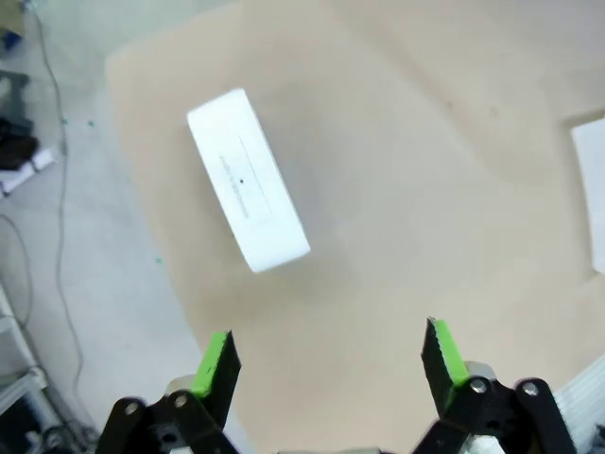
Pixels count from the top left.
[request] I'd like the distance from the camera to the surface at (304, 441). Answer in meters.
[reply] roughly 0.351 m
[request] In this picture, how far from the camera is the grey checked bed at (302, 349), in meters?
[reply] no grey checked bed in view
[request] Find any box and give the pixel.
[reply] (248, 181)
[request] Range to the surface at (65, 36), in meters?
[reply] roughly 1.044 m
